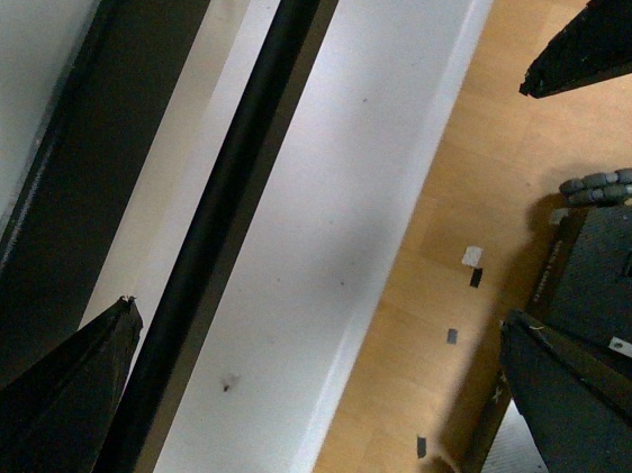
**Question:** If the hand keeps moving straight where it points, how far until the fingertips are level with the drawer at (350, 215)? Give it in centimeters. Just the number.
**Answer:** 13.4

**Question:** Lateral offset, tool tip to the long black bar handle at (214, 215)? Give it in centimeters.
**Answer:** left by 2.0

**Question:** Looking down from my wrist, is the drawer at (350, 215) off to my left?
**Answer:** No.

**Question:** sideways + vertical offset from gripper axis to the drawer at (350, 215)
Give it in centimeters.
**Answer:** right by 3.4, down by 5.6

